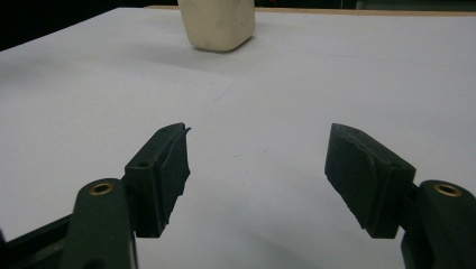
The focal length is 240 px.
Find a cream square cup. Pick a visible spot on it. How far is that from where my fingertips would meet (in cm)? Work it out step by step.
Where the fingertips would meet: at (256, 153), depth ~ 11.2 cm
Cream square cup: at (218, 22), depth ~ 29.4 cm
Ahead = object depth - fingertip depth = 29.4 - 11.2 = 18.2 cm
Right of the fingertips ~ -3.2 cm
Down from the fingertips ~ -14.4 cm
Total distance = sqrt(ahead**2 + right**2 + down**2) = sqrt(18.2**2 + (-3.2)**2 + (-14.4)**2) = 23.4 cm
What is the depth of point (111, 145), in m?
0.210
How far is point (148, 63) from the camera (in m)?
0.333
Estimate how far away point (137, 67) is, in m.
0.327
